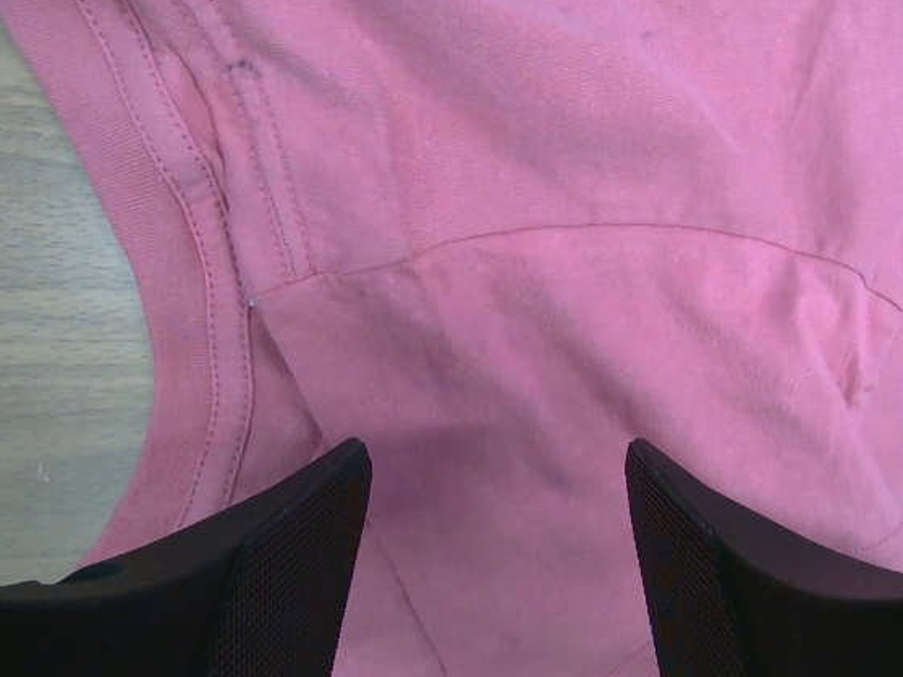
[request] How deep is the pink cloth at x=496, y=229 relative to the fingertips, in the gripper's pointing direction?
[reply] approx. 0.07 m
